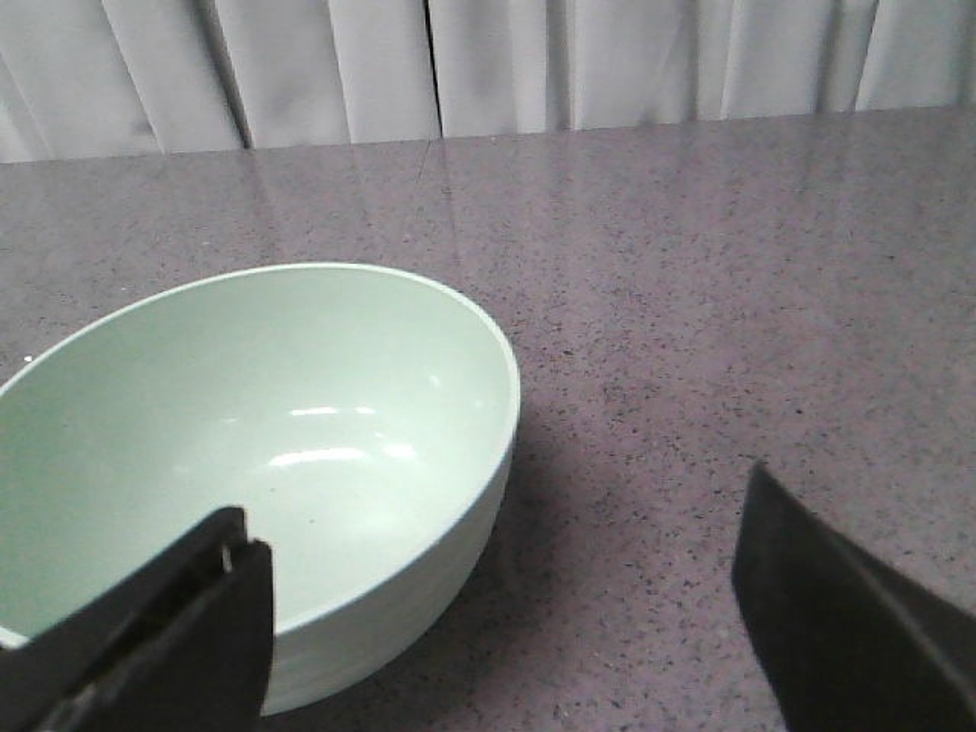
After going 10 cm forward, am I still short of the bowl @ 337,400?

Yes.

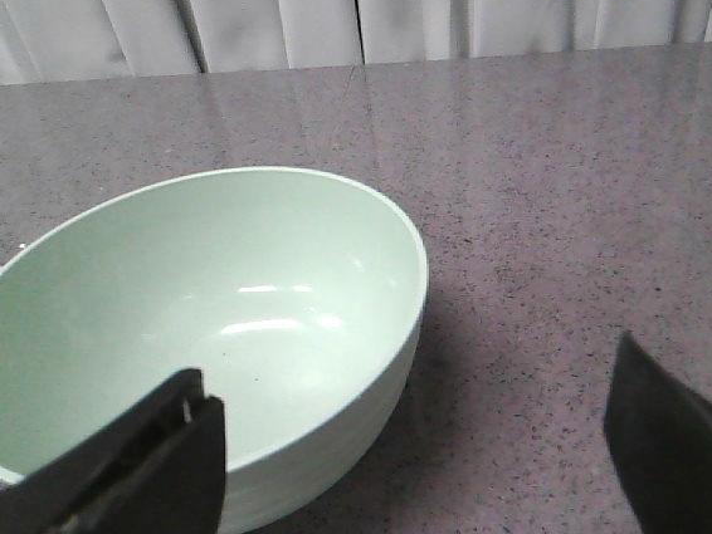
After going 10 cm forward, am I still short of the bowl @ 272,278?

Yes.

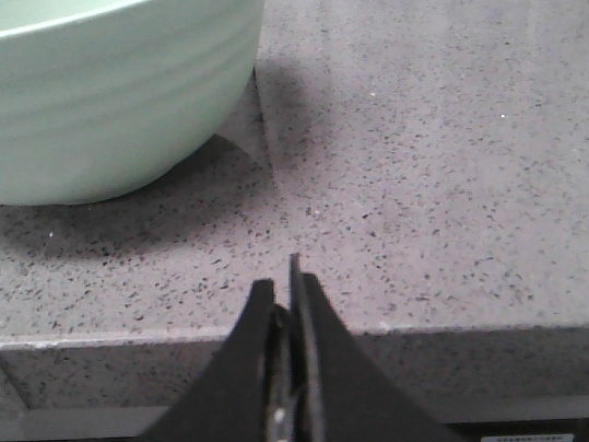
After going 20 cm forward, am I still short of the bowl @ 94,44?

No.

